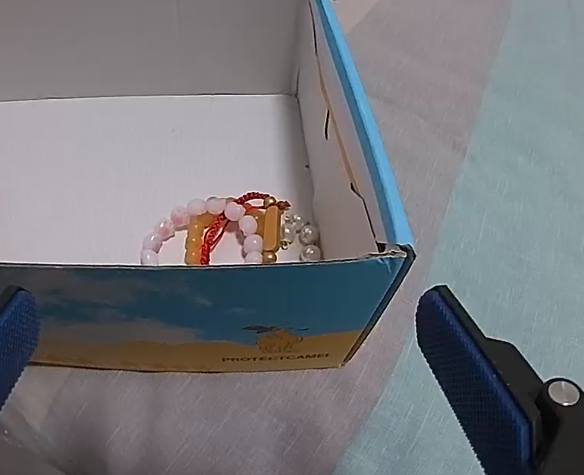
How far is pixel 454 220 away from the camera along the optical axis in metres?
0.316

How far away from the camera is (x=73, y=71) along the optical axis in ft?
1.070

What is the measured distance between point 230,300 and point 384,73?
0.312 m

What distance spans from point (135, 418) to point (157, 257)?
9.8 centimetres

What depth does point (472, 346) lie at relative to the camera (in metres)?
0.092

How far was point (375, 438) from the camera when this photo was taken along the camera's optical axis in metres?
0.234

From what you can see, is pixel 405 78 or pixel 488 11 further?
pixel 488 11

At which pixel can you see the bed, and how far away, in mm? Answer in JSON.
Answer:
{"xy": [562, 162], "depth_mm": 363}

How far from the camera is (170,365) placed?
22.7 centimetres

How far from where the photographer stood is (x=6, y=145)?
1.025 ft

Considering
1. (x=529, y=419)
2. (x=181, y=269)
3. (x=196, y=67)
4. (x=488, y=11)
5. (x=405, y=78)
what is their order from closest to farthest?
(x=529, y=419)
(x=181, y=269)
(x=196, y=67)
(x=405, y=78)
(x=488, y=11)

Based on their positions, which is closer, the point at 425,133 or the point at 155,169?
the point at 155,169

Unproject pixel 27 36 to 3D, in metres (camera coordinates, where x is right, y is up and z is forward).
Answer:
(-0.202, 0.150, 0.292)

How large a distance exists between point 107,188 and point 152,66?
0.350 feet

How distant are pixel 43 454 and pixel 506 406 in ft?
0.790

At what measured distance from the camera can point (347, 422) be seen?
0.781 ft

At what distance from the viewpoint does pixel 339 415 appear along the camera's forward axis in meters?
0.240

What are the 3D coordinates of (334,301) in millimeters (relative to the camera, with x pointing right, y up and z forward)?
(16, -24, 176)
